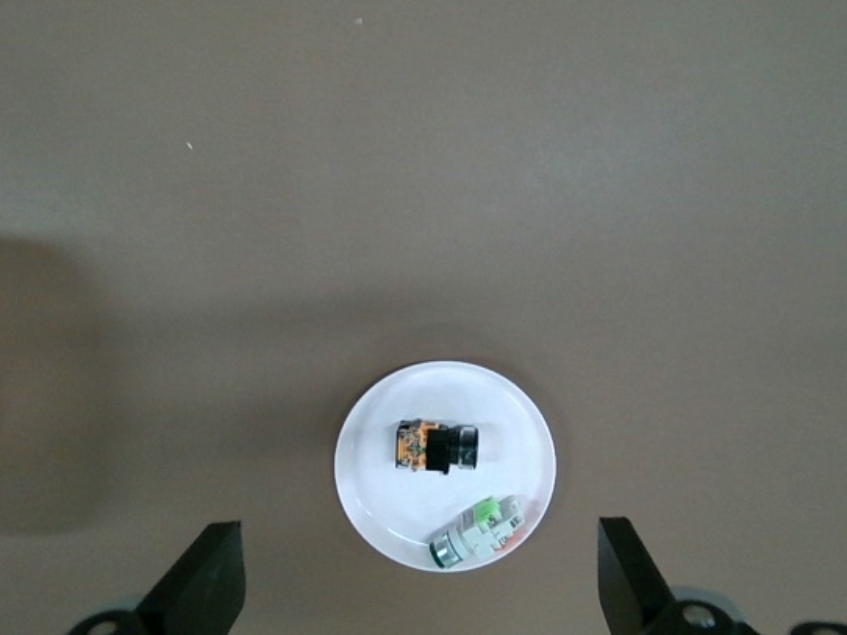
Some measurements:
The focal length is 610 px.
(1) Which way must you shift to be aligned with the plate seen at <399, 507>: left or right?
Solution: left
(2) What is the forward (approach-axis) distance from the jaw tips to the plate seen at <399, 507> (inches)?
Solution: 13.6in
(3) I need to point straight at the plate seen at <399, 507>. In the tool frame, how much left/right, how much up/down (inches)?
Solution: 1.5in to the left, 6.0in down
